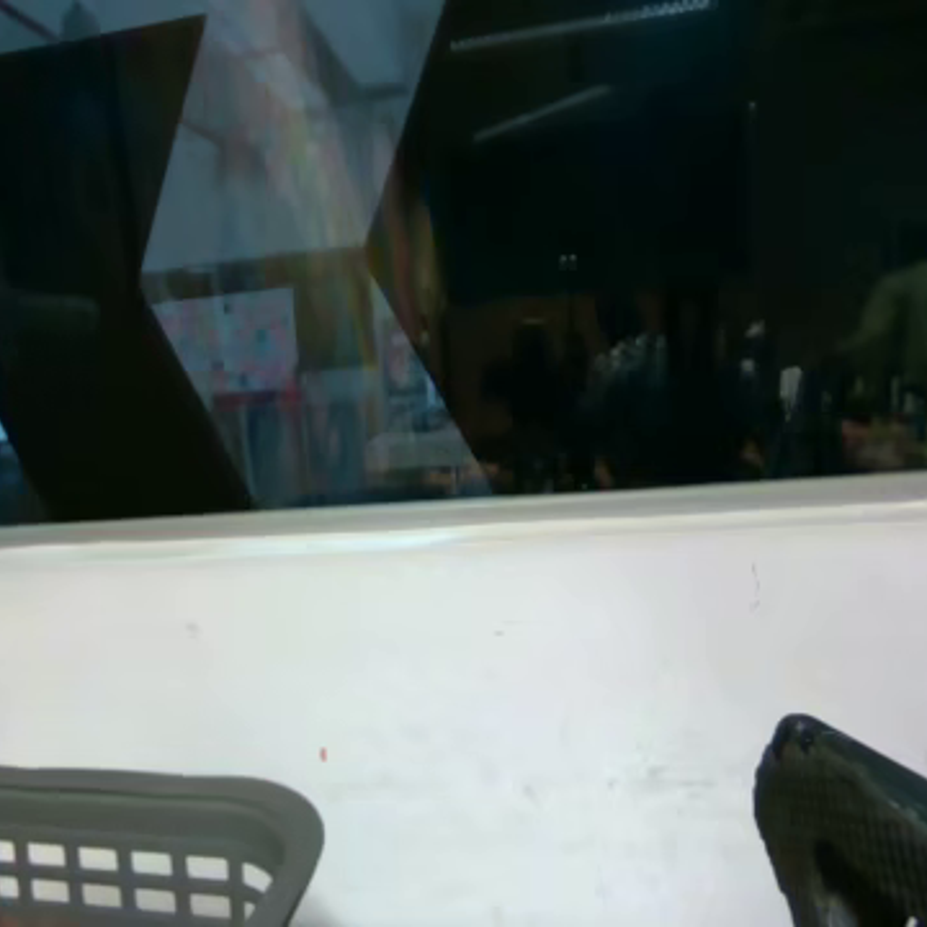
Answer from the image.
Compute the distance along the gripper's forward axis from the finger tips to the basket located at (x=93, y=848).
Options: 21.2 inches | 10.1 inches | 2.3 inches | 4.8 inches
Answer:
10.1 inches
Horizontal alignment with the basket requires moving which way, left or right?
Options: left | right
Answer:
left
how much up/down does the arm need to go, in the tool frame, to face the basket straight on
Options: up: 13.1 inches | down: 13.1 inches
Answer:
down: 13.1 inches
